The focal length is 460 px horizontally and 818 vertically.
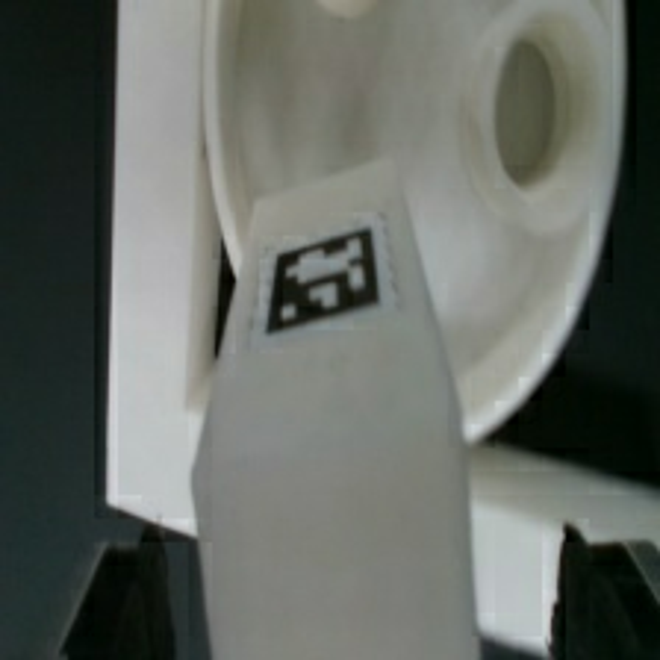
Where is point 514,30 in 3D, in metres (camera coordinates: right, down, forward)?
(0.048, -0.044, 0.124)

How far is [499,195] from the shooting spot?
0.129 metres

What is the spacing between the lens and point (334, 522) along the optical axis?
0.201ft

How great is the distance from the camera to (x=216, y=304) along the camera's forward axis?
14.0cm

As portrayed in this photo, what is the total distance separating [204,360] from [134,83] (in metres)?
0.044

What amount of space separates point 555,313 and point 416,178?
0.042m

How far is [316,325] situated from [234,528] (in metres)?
0.025

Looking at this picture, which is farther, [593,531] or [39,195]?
[39,195]

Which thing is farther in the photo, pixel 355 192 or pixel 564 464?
pixel 564 464

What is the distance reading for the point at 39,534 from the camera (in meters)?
0.158

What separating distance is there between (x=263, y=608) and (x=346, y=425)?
0.018 meters

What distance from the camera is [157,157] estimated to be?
4.48 inches

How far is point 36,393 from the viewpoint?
0.498ft

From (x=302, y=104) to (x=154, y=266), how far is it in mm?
47

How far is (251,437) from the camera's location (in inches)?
2.49

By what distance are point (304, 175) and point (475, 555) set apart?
75mm

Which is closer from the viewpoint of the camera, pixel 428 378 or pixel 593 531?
pixel 428 378

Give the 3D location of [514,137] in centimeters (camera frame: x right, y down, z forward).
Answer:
(5.1, -3.0, 13.2)

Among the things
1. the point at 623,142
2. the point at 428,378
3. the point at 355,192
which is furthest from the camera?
the point at 623,142

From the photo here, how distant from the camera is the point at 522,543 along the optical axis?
12.3 centimetres

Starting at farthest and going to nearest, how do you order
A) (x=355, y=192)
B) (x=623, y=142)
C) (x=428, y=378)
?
(x=623, y=142)
(x=355, y=192)
(x=428, y=378)

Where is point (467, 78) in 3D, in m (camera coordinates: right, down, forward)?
(0.036, -0.038, 0.129)

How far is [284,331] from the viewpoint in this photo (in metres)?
0.079
